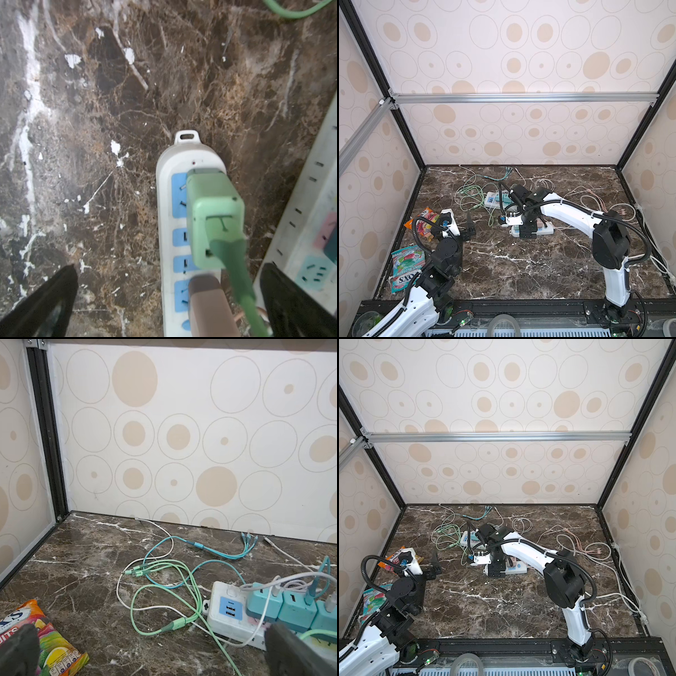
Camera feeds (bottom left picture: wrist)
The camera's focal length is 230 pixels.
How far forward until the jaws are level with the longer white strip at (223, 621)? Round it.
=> About 17 centimetres
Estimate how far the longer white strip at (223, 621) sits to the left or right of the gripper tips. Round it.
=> 11 centimetres to the right
